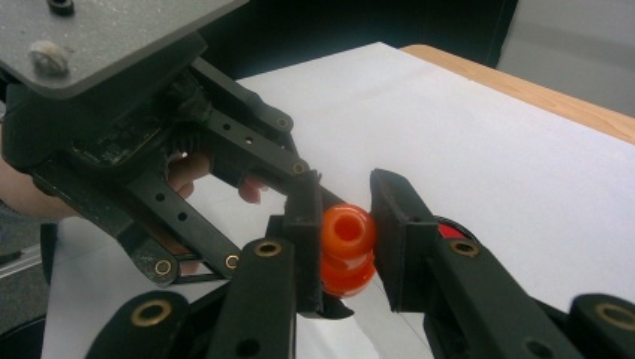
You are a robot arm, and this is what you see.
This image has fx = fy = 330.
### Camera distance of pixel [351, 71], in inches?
Roughly 19.2 inches.

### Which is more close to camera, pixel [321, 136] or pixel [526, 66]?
Pixel [321, 136].

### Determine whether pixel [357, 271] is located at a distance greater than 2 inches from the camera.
Yes.

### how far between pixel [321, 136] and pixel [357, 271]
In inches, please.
Roughly 10.7 inches.

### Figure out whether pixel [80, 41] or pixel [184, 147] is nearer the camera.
Pixel [80, 41].

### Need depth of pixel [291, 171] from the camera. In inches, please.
Roughly 5.2 inches.

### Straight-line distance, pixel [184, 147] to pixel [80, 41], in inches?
Roughly 2.7 inches.

